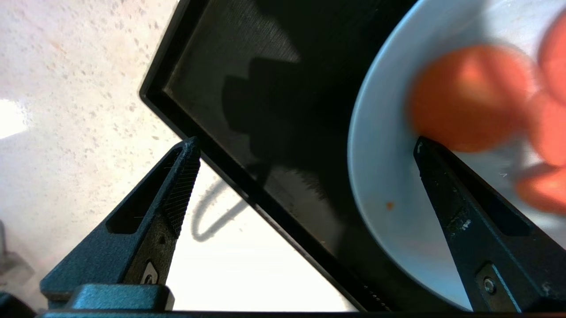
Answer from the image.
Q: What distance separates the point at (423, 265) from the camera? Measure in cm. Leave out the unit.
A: 11.7
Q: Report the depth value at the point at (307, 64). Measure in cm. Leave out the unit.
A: 13.6
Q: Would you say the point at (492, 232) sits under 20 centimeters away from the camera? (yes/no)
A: Yes
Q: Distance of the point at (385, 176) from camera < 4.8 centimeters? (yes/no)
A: No
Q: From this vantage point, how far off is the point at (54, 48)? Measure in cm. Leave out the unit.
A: 20.7
